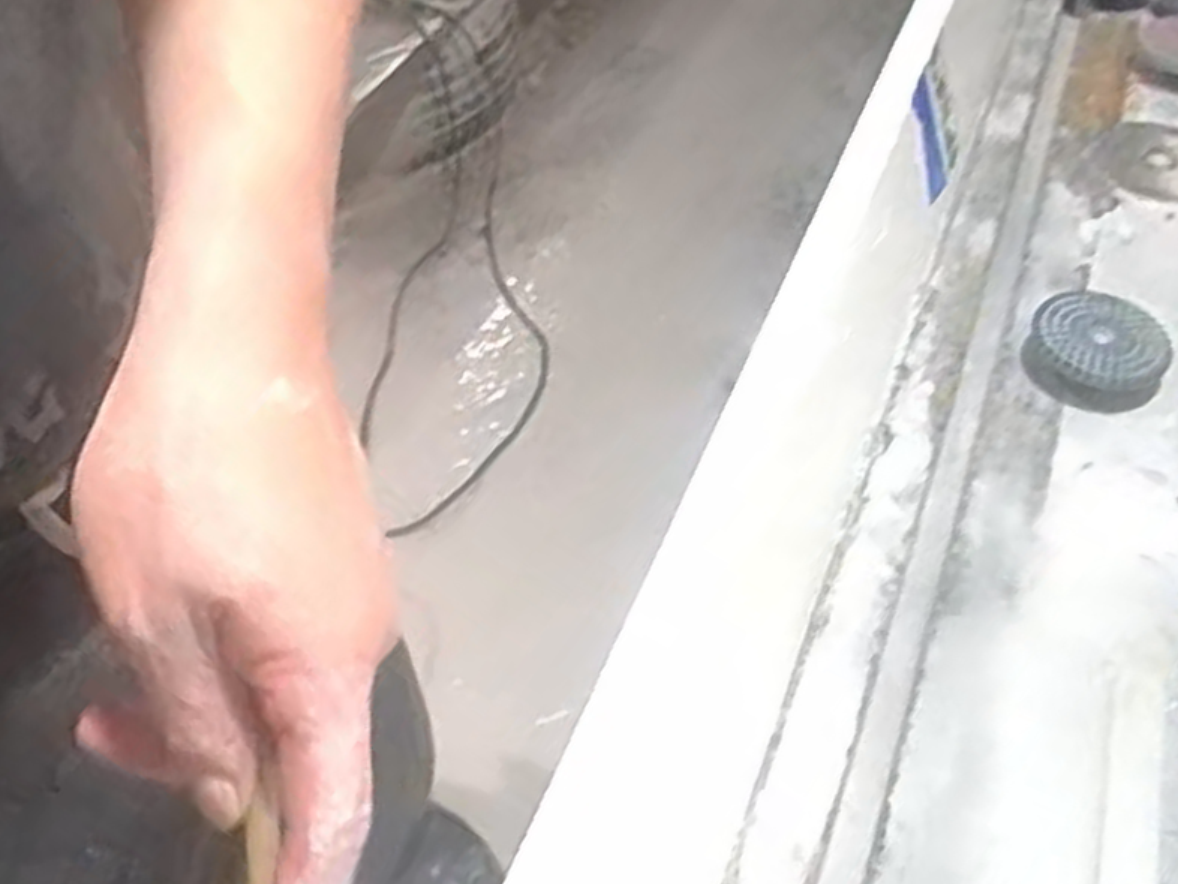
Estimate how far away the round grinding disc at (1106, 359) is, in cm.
64.9
